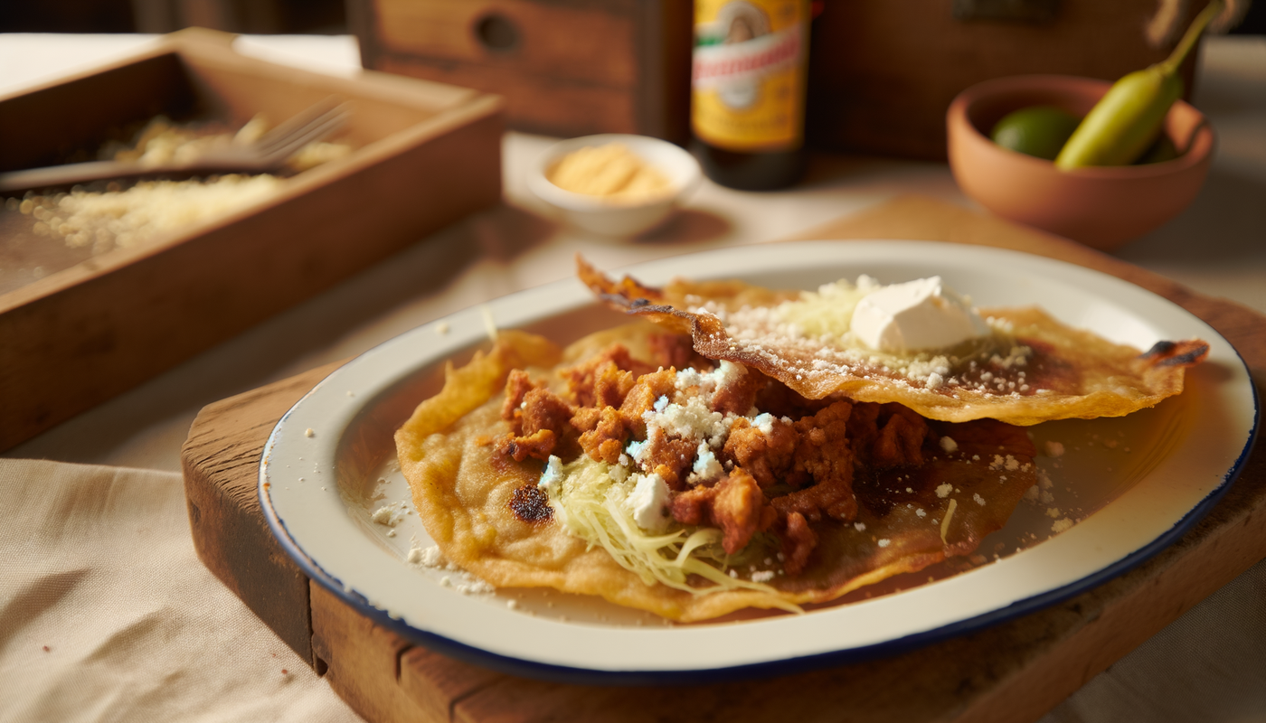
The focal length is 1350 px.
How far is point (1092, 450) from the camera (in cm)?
44.5
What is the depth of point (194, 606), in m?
0.418
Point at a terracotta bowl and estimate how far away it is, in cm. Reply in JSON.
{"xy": [1080, 189], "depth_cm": 59.1}
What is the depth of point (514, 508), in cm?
41.1
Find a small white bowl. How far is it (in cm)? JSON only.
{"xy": [617, 211], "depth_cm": 63.9}
